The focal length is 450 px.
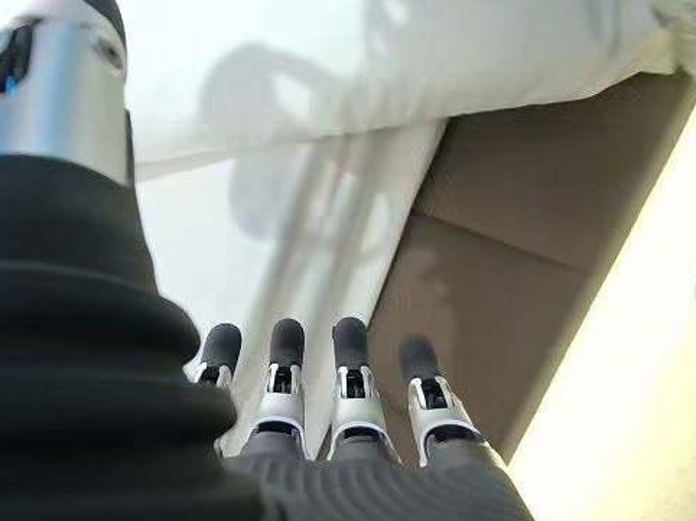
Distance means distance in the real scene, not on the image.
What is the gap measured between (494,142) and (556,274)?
14.1 centimetres

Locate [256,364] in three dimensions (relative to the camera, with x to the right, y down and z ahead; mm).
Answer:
(-97, 109, 463)

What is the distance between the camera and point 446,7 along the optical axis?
1.104ft

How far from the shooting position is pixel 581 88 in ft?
1.27

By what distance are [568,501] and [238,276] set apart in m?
0.45

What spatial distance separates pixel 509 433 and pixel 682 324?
24.4cm

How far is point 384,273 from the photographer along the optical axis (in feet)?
1.70

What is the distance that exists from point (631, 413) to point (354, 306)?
316mm

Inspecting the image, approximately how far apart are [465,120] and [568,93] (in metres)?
0.12

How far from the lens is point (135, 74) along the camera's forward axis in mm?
479

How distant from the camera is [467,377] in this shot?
0.46 m

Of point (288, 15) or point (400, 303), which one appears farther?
point (400, 303)

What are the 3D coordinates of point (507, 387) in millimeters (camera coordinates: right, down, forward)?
(141, 116, 438)

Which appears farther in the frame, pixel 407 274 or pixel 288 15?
pixel 407 274

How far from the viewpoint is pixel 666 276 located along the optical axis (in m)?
0.55

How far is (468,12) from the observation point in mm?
334

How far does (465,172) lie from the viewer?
48.6 centimetres

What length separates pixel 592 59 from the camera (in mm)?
361

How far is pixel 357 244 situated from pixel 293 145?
129mm

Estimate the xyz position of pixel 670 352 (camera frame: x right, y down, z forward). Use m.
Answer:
(0.333, 0.097, 0.537)
